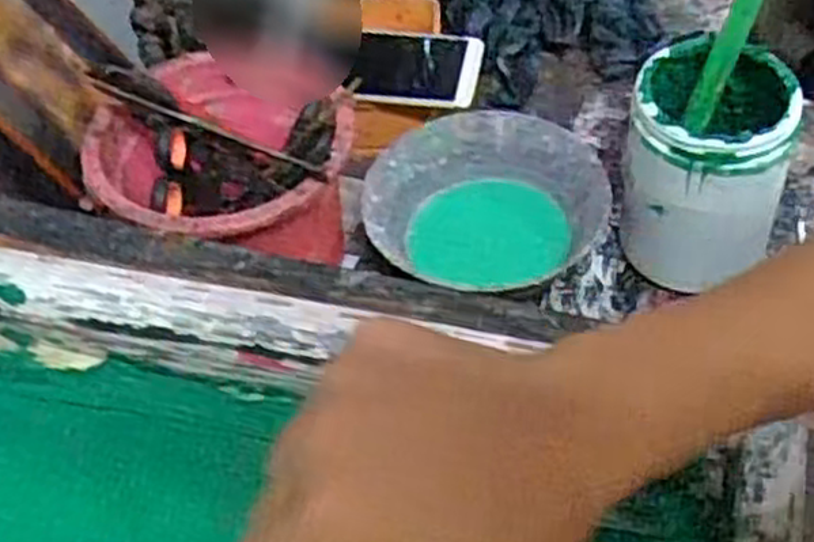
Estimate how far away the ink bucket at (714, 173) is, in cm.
63.4
